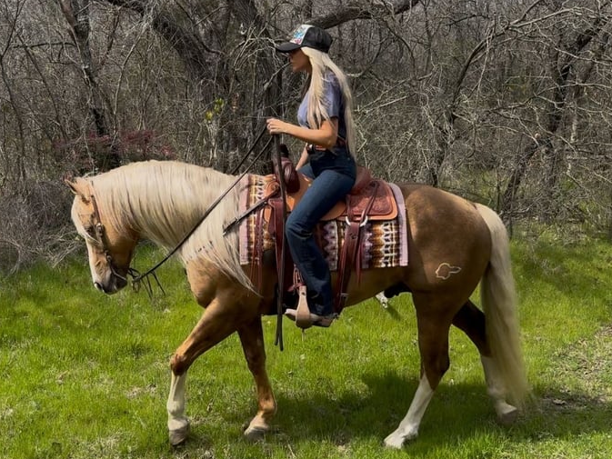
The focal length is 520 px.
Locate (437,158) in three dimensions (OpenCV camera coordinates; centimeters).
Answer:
(173, -93, 684)

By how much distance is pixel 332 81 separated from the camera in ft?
9.95

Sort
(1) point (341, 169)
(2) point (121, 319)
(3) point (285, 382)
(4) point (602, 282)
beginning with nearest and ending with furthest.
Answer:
(1) point (341, 169) < (3) point (285, 382) < (2) point (121, 319) < (4) point (602, 282)

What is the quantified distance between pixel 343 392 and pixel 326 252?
4.99 ft

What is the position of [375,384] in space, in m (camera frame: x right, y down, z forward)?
(0.57, 1.29, 4.34)

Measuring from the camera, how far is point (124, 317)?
17.5ft

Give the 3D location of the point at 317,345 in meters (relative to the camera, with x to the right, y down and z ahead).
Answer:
(0.11, 1.10, 4.94)

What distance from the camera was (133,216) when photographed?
10.7 ft

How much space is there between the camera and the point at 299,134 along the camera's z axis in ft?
9.82

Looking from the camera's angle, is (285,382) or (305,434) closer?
(305,434)

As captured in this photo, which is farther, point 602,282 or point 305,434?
point 602,282

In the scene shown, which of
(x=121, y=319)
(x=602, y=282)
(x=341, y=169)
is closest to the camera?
(x=341, y=169)

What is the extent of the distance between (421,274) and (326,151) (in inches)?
40.3

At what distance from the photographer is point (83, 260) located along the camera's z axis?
6.58 metres

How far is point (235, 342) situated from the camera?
4.99 meters

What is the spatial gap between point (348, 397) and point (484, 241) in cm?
165

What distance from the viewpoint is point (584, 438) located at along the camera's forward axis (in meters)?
3.61

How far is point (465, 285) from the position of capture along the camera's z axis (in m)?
3.49

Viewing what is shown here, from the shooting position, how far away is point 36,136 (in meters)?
7.13

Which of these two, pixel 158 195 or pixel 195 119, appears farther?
pixel 195 119

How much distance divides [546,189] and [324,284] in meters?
5.21

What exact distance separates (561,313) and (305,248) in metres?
3.96

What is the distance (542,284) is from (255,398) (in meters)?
4.18
